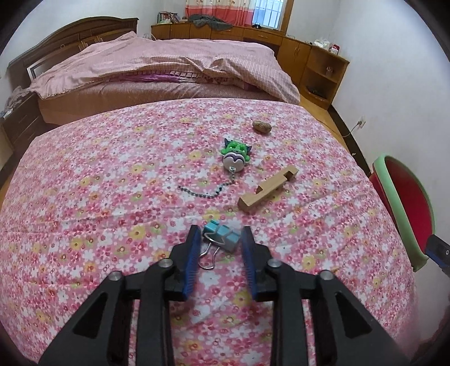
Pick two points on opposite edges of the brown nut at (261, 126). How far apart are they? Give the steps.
Physical span: about 2.4 cm
Opposite edges: (252, 125), (271, 129)
Apparent span = sqrt((271 - 252)^2 + (129 - 125)^2) = 19 px
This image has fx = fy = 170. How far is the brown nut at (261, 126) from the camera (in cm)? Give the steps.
Depth = focal length * physical span / apparent span = 170 * 2.4 / 19 = 21.5 cm
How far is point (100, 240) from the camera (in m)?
0.105
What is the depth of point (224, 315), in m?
0.088
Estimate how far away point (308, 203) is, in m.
0.151
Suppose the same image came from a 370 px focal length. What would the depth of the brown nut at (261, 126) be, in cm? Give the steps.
Depth = focal length * physical span / apparent span = 370 * 2.4 / 19 = 46.7 cm
